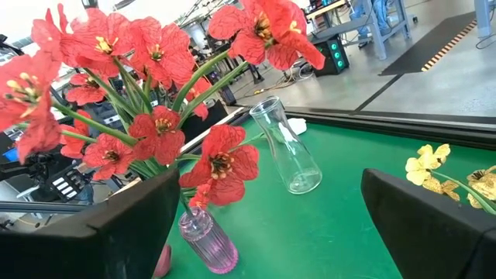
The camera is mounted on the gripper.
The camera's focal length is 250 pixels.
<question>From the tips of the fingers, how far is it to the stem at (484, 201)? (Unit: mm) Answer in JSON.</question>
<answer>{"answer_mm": 215}</answer>
